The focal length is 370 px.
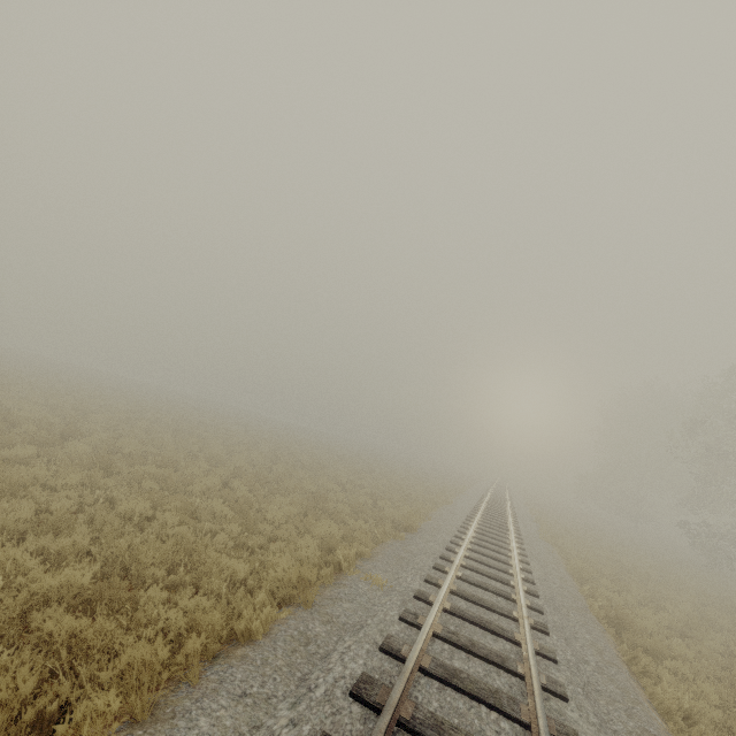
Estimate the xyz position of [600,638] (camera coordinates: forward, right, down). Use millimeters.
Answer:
(8086, 5117, 5951)

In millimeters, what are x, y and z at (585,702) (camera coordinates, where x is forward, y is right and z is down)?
(5281, 3127, 4794)

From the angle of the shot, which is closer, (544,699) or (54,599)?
(54,599)

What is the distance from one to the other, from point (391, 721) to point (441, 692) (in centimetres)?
111

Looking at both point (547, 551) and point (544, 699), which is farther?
point (547, 551)

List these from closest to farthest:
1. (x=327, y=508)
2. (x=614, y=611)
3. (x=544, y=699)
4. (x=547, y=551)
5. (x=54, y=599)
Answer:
(x=54, y=599)
(x=544, y=699)
(x=614, y=611)
(x=327, y=508)
(x=547, y=551)

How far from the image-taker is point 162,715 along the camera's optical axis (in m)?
3.40

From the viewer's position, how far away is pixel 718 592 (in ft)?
63.3

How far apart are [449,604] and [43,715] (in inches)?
234

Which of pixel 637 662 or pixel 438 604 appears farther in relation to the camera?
pixel 637 662

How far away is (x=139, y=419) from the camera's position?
64.9ft

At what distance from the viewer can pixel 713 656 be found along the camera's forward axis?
29.9 ft

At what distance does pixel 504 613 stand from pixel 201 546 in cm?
605

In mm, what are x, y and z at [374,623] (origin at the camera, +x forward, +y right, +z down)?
(5723, 98, 3979)

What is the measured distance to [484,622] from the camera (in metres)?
6.68

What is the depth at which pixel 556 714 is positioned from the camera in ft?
15.6

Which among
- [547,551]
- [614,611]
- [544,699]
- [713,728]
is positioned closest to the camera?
[544,699]

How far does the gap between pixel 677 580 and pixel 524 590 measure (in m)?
14.7

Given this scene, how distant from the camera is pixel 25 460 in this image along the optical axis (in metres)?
9.39

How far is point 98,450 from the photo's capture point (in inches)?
461

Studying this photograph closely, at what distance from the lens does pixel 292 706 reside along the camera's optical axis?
12.4ft

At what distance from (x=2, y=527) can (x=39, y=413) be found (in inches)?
466
